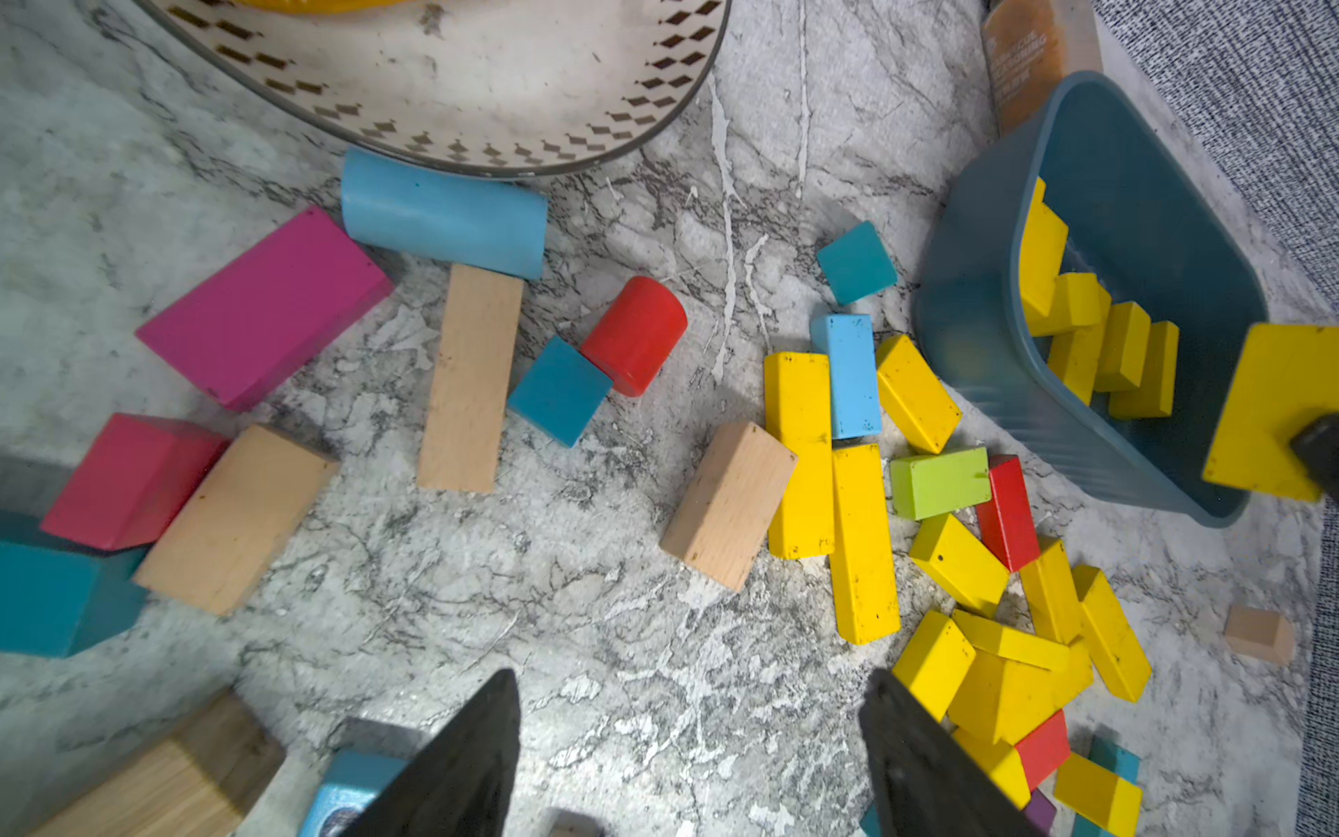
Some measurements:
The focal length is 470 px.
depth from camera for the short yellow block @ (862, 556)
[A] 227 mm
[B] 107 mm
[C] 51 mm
A

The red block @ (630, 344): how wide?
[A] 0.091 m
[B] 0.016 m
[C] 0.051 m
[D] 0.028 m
D

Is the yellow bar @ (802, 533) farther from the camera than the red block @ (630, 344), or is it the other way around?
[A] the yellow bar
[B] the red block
A

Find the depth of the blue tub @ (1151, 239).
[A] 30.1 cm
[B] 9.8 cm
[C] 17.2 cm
A

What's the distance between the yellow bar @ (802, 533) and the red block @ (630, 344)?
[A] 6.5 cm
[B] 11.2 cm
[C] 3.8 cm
B

